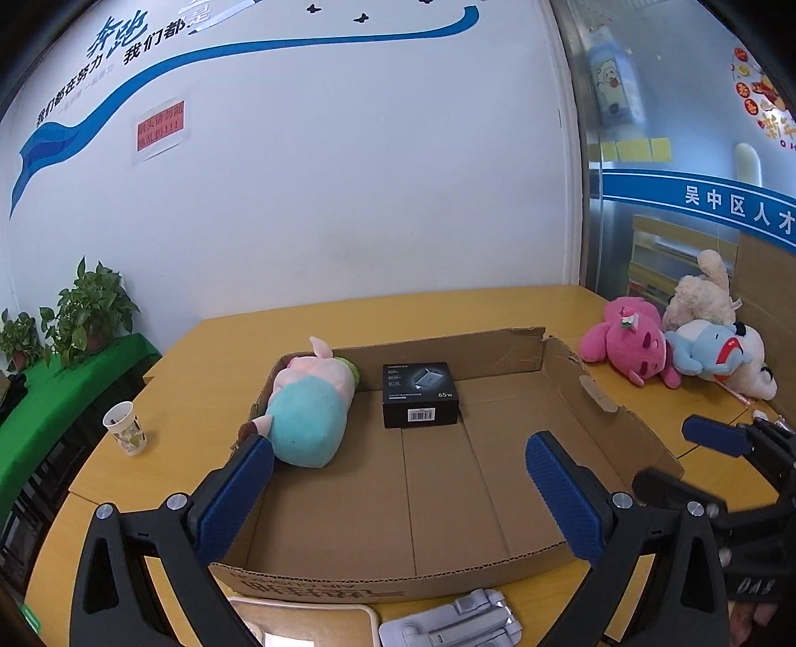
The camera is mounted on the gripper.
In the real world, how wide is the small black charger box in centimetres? 10 centimeters
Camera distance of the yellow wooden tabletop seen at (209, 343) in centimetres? 74 centimeters
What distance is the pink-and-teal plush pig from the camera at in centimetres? 31 centimeters
